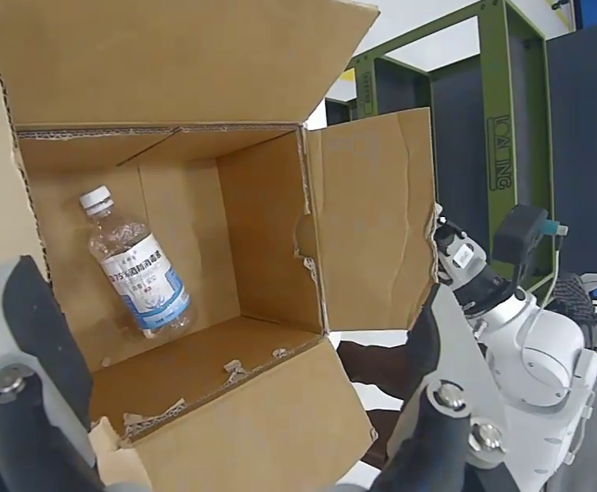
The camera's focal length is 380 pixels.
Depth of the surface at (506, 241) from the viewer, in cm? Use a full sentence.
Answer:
Looking through the camera, the surface at (506, 241) is about 40.9cm away.
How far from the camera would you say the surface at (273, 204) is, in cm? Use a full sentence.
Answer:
The camera sees the surface at (273, 204) at a depth of 45.3cm.
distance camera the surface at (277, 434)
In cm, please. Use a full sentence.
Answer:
The z-distance from the camera to the surface at (277, 434) is 33.8cm.
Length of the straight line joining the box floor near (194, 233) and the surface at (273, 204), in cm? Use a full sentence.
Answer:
The Euclidean distance from the box floor near (194, 233) to the surface at (273, 204) measures 11.8cm.
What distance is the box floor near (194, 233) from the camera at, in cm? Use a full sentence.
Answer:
The box floor near (194, 233) has a depth from the camera of 49.0cm.
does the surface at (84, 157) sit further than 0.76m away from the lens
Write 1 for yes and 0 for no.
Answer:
0
